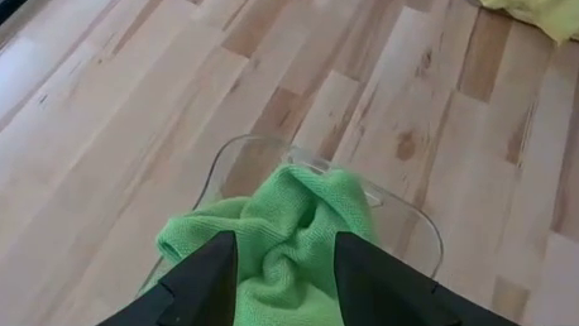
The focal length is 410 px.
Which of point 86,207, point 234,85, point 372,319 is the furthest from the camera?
point 234,85

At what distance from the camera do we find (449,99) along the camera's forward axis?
18.99 inches

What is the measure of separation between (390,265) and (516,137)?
1.472ft

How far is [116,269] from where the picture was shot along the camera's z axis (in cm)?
34.5

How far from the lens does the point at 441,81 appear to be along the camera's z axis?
19.40 inches

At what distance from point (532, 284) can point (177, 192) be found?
342 mm

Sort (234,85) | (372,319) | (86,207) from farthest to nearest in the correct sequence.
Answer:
1. (234,85)
2. (86,207)
3. (372,319)

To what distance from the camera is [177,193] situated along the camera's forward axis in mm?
385

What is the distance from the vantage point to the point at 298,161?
419 millimetres

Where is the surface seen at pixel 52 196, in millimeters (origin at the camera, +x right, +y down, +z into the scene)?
(-224, 31, 366)

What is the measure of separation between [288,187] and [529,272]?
259 mm

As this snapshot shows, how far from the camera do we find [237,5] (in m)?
0.509

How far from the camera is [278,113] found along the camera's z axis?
1.455ft

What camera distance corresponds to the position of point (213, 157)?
1.341 feet

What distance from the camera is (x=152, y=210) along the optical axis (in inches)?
14.75

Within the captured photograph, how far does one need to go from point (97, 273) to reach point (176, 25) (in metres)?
0.297

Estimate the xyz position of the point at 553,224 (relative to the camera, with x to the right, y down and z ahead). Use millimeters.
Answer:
(260, 61, 424)

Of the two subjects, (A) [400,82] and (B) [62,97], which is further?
(A) [400,82]

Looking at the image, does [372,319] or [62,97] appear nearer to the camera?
[372,319]

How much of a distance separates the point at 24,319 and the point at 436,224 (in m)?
0.380

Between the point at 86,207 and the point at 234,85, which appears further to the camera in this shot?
the point at 234,85

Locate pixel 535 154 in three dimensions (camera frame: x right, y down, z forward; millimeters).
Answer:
(262, -8, 461)

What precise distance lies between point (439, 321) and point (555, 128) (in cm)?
50.2
